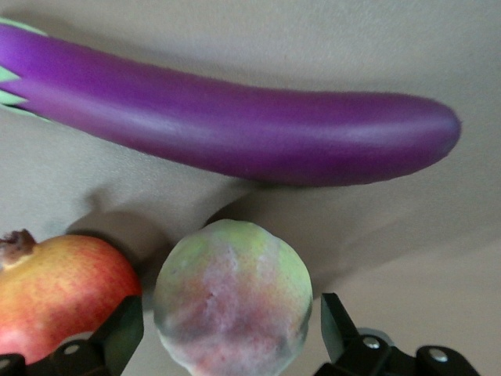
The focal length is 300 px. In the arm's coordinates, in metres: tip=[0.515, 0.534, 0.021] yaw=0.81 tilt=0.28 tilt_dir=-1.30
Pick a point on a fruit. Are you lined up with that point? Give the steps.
Fruit: at (232, 297)
Where the gripper would land: (232, 299)
Error right in the picture ≈ 0.007 m
Error up in the picture ≈ 0.029 m
Picture right, in the arm's axes = (cos(yaw), sin(yaw)) = (cos(0.81), sin(0.81)) = (0.689, 0.724)
Picture up, in the arm's axes = (-sin(yaw), cos(yaw)) = (-0.724, 0.689)
Move = error right * picture right + error up * picture up = 0.007 * (0.689, 0.724) + 0.029 * (-0.724, 0.689) = (-0.016, 0.025) m
New position = tip + move = (0.515, 0.534) + (-0.016, 0.025) = (0.499, 0.559) m
Length of the move = sqrt((-0.016)^2 + 0.025^2) = 0.030 m
Lined up (within 0.02 m)? 0.030 >= 0.02, so no
